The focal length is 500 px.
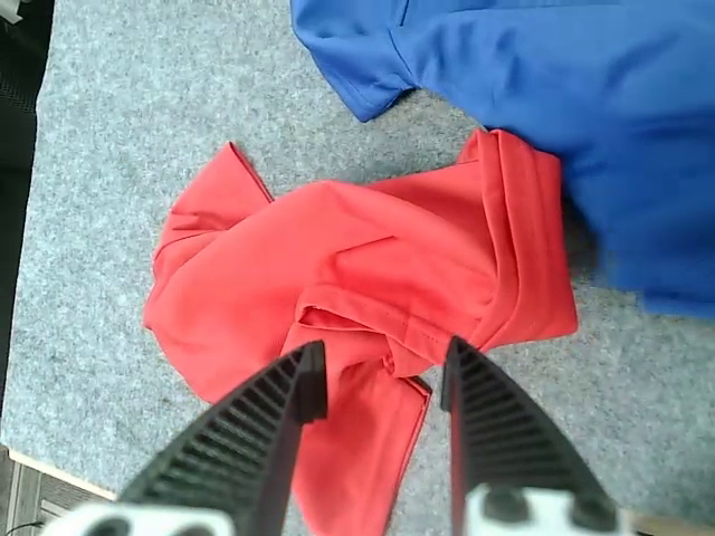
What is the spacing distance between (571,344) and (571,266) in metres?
0.040

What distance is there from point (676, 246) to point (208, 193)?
0.878 feet

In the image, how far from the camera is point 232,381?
28.0 cm

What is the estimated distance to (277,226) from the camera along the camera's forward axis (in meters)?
0.272

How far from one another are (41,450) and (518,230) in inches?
15.27

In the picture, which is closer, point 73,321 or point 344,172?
point 344,172

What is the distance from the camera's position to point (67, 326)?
383 millimetres

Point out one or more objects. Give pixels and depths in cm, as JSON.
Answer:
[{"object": "red shirt", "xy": [369, 257], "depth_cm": 26.9}]

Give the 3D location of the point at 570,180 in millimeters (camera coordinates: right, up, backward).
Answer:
(107, 44, -252)

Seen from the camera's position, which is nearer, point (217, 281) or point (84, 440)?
point (217, 281)

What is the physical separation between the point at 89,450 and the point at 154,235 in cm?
16.5

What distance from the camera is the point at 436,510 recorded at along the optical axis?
0.283 m

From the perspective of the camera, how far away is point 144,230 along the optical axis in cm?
36.1

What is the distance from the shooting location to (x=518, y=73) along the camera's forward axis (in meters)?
0.235

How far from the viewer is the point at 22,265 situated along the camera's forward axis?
402mm

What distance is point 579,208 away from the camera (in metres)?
0.259

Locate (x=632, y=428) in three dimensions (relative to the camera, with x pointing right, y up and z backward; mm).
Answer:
(137, -78, -249)
